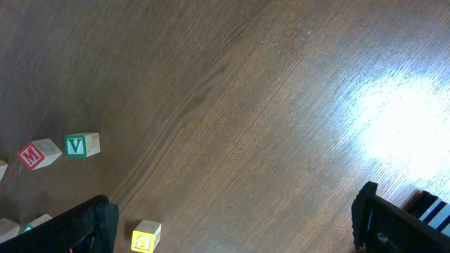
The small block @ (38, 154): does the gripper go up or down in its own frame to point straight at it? Down.
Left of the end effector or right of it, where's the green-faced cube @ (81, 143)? Left.
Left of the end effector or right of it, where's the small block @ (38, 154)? Left.
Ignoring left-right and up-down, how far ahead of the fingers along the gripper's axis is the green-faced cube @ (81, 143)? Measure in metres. ~0.193 metres.
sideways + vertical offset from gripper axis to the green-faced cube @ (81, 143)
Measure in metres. Left: 0.190 metres, down: 0.077 metres.
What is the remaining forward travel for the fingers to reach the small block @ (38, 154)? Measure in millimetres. ~192 millimetres.
